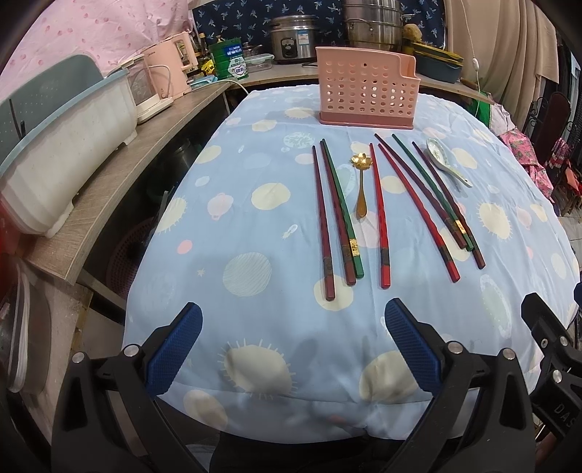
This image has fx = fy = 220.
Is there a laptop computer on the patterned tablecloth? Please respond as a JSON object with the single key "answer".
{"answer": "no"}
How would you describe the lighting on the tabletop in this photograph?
Bright and fairly even
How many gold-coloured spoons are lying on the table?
There is one gold-coloured spoon on the table.
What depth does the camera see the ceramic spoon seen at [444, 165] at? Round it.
It's roughly 0.26 m from the lens.
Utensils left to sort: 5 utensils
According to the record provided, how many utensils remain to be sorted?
5 utensils
